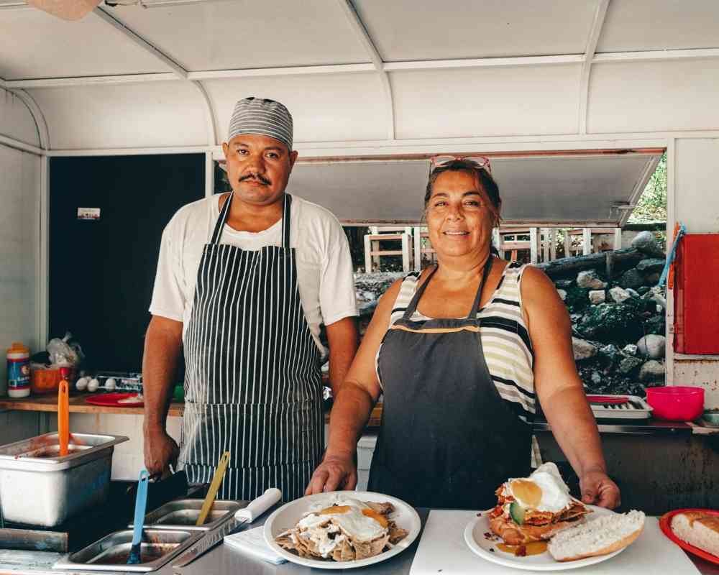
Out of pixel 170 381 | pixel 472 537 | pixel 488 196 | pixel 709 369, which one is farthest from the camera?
pixel 709 369

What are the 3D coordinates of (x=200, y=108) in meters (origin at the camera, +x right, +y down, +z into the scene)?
(-0.96, -1.08, 3.82)

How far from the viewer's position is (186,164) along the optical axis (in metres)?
3.91

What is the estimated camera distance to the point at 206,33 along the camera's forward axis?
3020 mm

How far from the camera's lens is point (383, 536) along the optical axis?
1.18 metres

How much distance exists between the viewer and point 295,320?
2.21 meters

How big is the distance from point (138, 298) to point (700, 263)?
10.7 feet

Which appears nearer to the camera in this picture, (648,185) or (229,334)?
(229,334)

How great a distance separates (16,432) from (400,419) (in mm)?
3031

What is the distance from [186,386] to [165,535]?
0.95m

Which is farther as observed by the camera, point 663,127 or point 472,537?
point 663,127

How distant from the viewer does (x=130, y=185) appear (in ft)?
13.0

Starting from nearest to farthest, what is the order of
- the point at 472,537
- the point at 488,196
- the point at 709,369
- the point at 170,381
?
the point at 472,537, the point at 488,196, the point at 170,381, the point at 709,369

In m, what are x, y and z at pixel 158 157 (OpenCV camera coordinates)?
(-1.26, -0.81, 3.95)

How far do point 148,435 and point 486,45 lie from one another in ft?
7.74

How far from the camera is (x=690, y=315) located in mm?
3312

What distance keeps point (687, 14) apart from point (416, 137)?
4.74 feet

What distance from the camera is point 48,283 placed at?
408 cm

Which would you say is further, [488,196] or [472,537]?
[488,196]

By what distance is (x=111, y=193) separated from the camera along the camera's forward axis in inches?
158

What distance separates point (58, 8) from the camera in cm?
169

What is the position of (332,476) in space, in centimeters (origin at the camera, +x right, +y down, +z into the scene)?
(-7, 47, 157)

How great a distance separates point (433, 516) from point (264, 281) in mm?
1078
